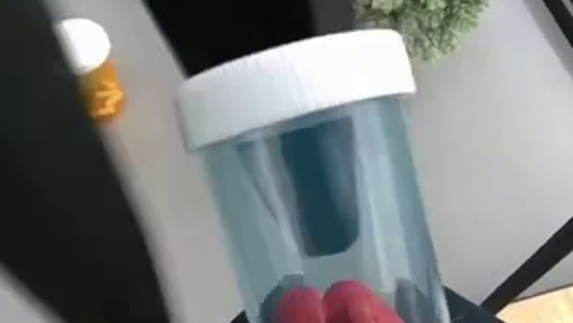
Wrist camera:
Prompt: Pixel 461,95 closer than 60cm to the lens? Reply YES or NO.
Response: YES

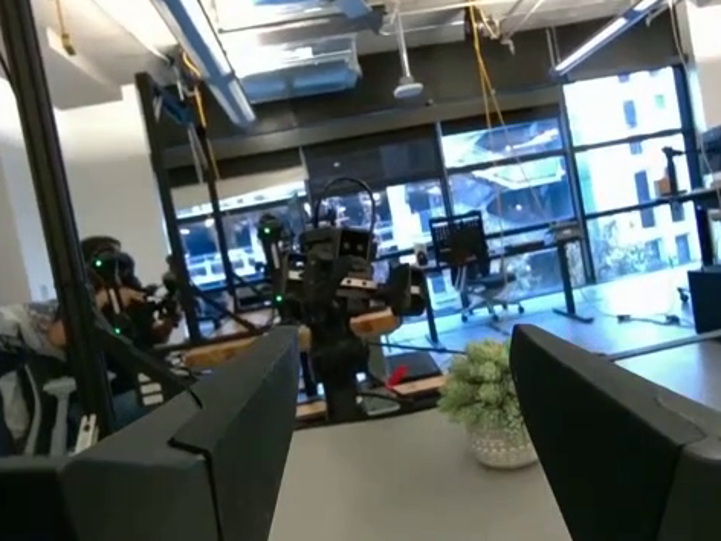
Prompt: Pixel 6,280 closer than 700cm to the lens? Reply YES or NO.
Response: YES

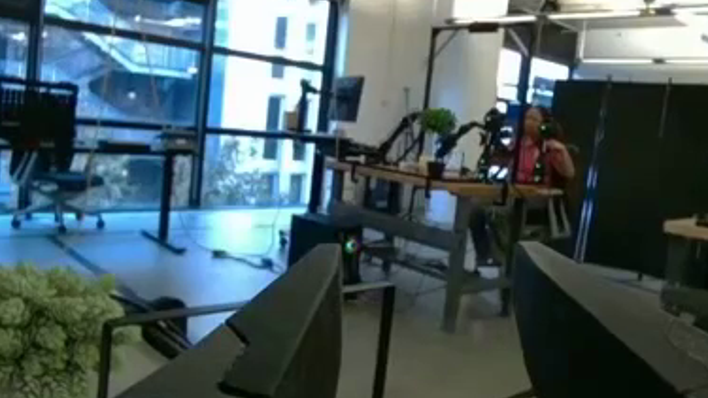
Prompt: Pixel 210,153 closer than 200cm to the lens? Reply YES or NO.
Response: NO

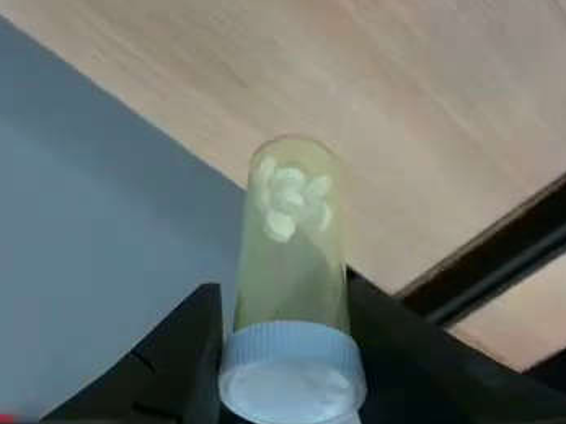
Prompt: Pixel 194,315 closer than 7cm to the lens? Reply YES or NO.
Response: NO

